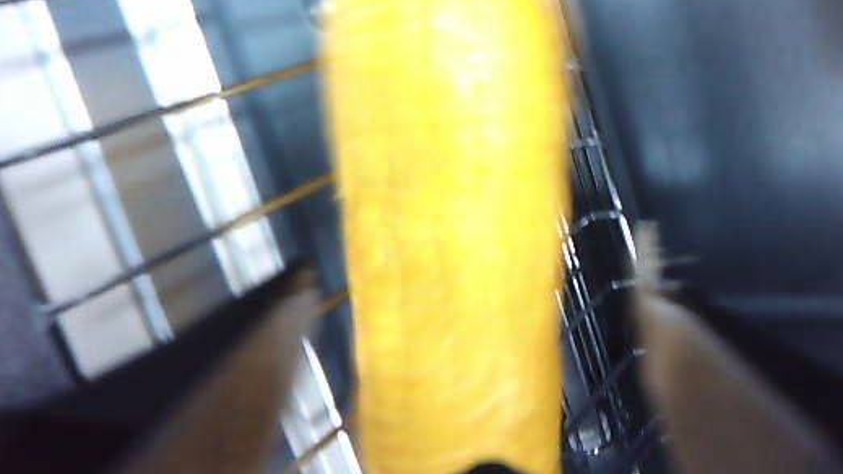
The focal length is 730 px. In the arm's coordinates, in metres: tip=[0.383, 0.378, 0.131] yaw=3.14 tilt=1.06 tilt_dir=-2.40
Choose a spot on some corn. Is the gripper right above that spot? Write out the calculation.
Corn: pixel (452, 236)
Where the gripper would land: (478, 275)
Gap right in the picture ≈ -0.008 m
Gap up in the picture ≈ 0.007 m
Picture right, in the arm's axes = (cos(yaw), sin(yaw)) = (cos(3.14), sin(3.14)) = (-1.000, 0.002)
Picture up, in the arm's axes = (-sin(yaw), cos(yaw)) = (-0.002, -1.000)
Move = gap right * picture right + gap up * picture up = -0.008 * (-1.000, 0.002) + 0.007 * (-0.002, -1.000) = (0.008, -0.007) m
Goal = tip + move = (0.383, 0.378) + (0.008, -0.007) = (0.391, 0.371) m
Length of the move = sqrt(0.008^2 + (-0.007)^2) = 0.011 m
Lined up (within 0.02 m)? 0.011 < 0.02, so yes
